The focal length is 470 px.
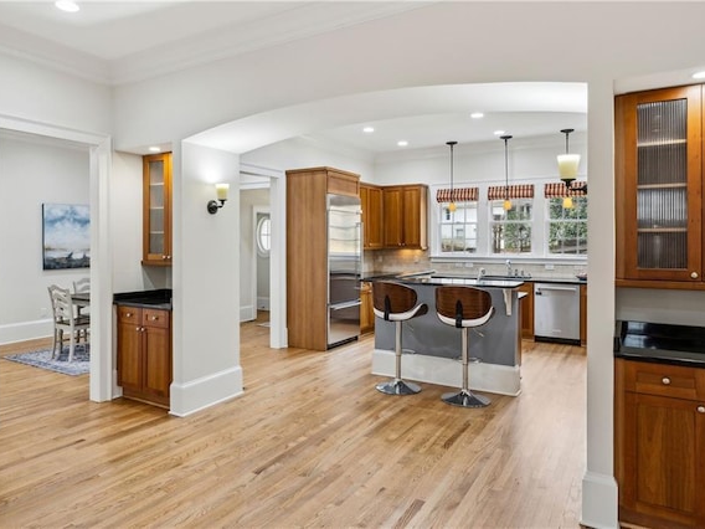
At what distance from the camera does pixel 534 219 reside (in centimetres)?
756

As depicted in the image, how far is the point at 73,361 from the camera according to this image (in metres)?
5.86

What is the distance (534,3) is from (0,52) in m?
3.93

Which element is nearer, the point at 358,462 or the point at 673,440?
the point at 673,440

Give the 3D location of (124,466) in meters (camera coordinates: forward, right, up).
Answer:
(3.12, -1.51, -1.34)

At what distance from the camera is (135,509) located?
2.60m

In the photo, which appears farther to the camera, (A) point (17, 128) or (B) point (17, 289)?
(B) point (17, 289)

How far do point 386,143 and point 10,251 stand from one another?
595 centimetres

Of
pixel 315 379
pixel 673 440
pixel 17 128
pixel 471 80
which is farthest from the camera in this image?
pixel 315 379

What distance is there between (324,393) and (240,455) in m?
1.45

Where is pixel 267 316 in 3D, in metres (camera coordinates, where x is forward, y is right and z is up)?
(9.50, -1.72, -1.04)

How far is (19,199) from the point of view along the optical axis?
7048mm

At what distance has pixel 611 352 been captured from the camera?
246 cm

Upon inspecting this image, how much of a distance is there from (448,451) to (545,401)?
5.04 feet

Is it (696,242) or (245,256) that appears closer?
(696,242)

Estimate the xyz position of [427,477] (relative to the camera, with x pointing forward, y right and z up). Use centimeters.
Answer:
(297, 47, -135)

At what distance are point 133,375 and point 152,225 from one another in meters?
1.48

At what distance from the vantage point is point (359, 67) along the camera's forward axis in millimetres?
3250

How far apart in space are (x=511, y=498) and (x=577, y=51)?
8.31ft

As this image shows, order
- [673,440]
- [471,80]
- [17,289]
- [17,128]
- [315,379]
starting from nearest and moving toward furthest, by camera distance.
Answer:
[673,440]
[471,80]
[17,128]
[315,379]
[17,289]

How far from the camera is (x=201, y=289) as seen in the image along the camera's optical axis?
4230 millimetres

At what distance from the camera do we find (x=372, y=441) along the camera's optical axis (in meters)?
3.52

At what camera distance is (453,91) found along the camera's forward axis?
3.09 meters
